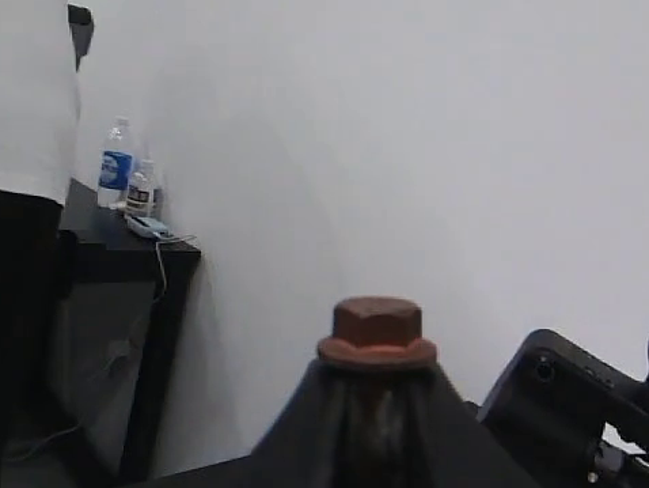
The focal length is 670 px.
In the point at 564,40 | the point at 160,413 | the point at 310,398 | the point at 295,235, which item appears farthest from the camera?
the point at 160,413

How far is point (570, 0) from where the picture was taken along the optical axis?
72.2 centimetres

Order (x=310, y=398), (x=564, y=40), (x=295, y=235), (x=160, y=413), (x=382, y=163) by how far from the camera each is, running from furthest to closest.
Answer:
(x=160, y=413)
(x=295, y=235)
(x=382, y=163)
(x=564, y=40)
(x=310, y=398)

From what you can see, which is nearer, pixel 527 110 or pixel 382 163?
pixel 527 110

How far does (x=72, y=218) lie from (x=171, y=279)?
0.785 feet

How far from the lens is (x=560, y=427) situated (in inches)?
12.36

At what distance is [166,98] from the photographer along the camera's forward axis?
146.9cm

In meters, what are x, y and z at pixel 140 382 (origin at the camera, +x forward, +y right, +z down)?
(1.475, -0.391, 0.295)

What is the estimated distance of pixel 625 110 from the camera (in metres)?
0.688

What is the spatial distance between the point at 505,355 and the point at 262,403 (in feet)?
1.766

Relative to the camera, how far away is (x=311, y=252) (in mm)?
1107

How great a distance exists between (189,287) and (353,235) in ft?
1.749

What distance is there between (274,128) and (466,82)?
419 millimetres

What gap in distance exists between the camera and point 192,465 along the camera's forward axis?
1431 mm

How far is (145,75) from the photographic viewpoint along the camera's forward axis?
1.534m

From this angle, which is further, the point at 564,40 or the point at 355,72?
the point at 355,72

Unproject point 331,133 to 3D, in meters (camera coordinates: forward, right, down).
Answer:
(1.046, 0.012, -0.173)

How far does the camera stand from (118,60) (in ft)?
5.355

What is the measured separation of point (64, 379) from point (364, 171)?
48.86 inches

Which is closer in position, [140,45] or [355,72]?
[355,72]

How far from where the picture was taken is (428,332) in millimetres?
928

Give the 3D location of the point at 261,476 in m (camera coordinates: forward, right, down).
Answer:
(0.081, -0.007, 0.027)

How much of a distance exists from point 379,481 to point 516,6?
0.772 meters
